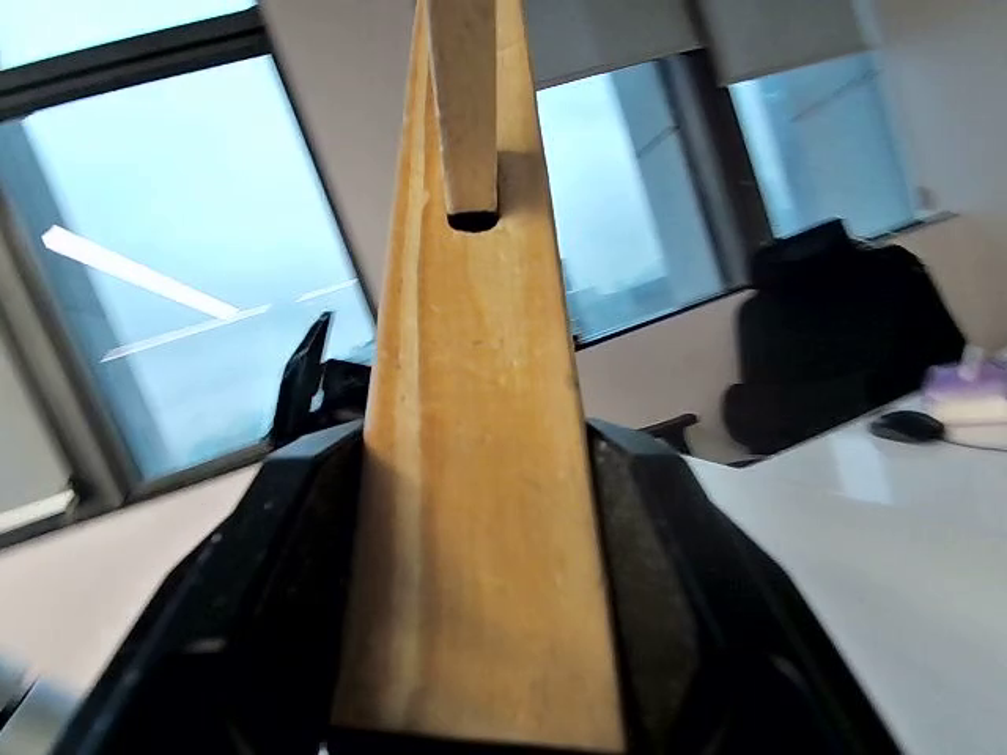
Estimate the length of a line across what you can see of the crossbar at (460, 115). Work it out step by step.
Physical size ≈ 1.1 cm
Edges: (439, 116), (496, 115)
Size in pixels = sqrt((496 - 439)^2 + (116 - 115)^2) = 57 px
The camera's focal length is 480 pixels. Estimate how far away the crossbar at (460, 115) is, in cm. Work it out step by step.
Distance = focal length * physical size / size in pixels = 480 * 1.1 / 57 = 9.3 cm
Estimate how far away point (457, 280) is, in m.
0.097
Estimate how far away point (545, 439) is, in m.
0.083
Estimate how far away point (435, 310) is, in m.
0.096
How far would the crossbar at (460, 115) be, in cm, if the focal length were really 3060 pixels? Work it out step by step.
Distance = focal length * physical size / size in pixels = 3060 * 1.1 / 57 = 59.1 cm
